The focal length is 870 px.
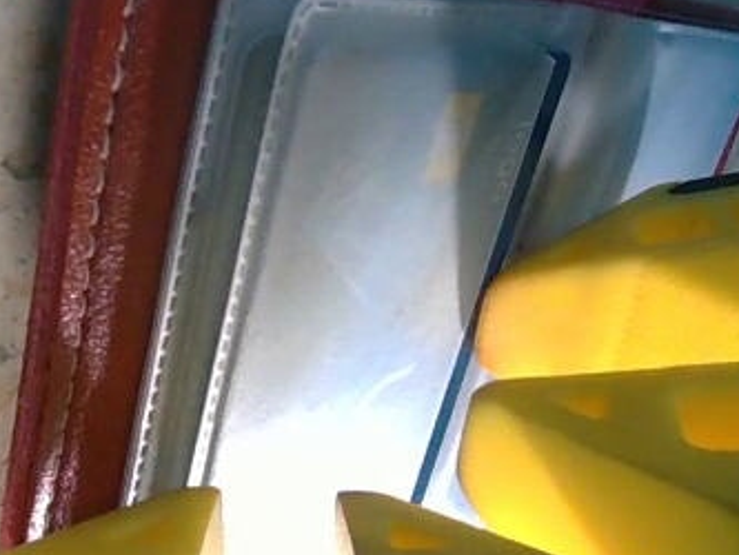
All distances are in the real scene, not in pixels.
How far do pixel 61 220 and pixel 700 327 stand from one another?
9.2 centimetres

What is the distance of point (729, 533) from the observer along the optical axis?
8.2 cm

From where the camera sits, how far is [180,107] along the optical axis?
0.231 feet

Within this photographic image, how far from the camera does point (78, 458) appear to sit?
8.0cm

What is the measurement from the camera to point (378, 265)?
10.6cm

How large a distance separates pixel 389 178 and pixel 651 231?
5.2 cm

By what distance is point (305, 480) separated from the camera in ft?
0.39

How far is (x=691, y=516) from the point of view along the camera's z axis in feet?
0.28

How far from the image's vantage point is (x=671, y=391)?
0.320 ft

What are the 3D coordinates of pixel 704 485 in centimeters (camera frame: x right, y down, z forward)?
(3.1, 1.9, 8.5)

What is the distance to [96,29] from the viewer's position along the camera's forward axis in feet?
0.21

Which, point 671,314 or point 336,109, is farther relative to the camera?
point 671,314

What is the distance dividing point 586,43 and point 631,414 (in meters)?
0.05

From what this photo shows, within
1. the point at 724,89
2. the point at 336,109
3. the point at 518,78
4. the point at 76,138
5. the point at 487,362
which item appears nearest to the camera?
the point at 76,138

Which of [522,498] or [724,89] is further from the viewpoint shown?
[724,89]

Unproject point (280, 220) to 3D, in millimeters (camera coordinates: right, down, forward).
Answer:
(-9, -6, 88)

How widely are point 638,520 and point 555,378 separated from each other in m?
0.02

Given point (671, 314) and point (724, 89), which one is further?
point (724, 89)

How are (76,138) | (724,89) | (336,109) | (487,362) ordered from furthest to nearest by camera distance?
(724,89) → (487,362) → (336,109) → (76,138)

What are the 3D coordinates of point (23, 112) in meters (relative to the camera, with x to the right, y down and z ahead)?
(-0.028, -0.014, 0.067)

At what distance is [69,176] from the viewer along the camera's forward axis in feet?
0.22
